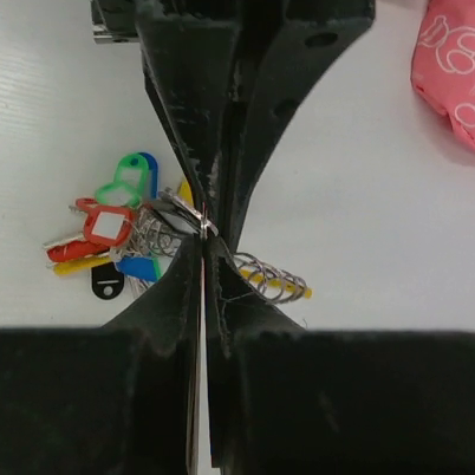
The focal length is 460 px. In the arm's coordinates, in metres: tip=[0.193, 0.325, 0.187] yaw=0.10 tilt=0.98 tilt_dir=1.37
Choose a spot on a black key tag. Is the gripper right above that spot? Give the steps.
Black key tag: at (106, 279)
Where the gripper would land: (97, 224)
Offset right in the image ~ 0.006 m
Offset up in the image ~ -0.038 m
Image right, in the arm's axes = (cos(yaw), sin(yaw)) = (cos(0.10), sin(0.10)) = (0.995, 0.100)
Image up, in the arm's axes = (-sin(yaw), cos(yaw)) = (-0.100, 0.995)
Move = offset right * image right + offset up * image up = 0.006 * (0.995, 0.100) + (-0.038) * (-0.100, 0.995) = (0.010, -0.037) m
Target = tip + move = (0.193, 0.325) + (0.010, -0.037) = (0.203, 0.288) m
Length of the move = sqrt(0.010**2 + (-0.037)**2) = 0.038 m
Lined up (within 0.02 m)? 0.038 >= 0.02, so no
